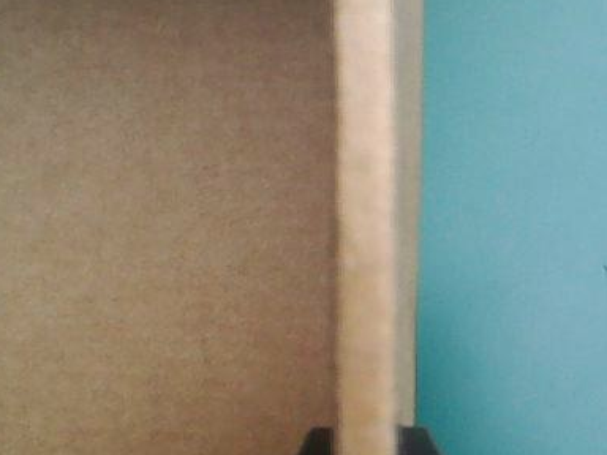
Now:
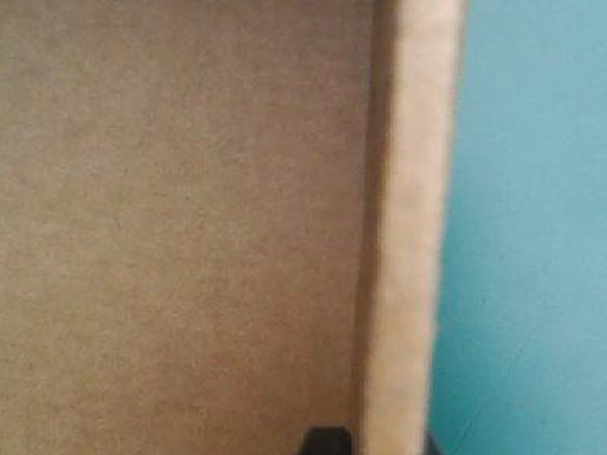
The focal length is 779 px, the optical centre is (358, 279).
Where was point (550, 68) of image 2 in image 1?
[457, 185]
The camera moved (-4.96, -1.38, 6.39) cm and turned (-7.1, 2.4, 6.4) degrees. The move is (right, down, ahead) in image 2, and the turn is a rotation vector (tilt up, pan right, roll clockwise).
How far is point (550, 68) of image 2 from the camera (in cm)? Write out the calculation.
In image 1: (457, 185)
Lens distortion: small
Corrected for the turn = (457, 185) rotated by (7.1, -2.4, -6.4) degrees = (409, 77)
Parallax in x = 409 - 550 = -141 px
Pixels from centre = 409 - 358 = 51 px
Depth = (focal length · move right - pixels from centre · move ahead) / parallax = (779 · (-4.96) - 51 · 6.39) / (-141) = (-3863.84 - 325.89) / (-141) = -4189.73 / (-141) = 29.7 cm
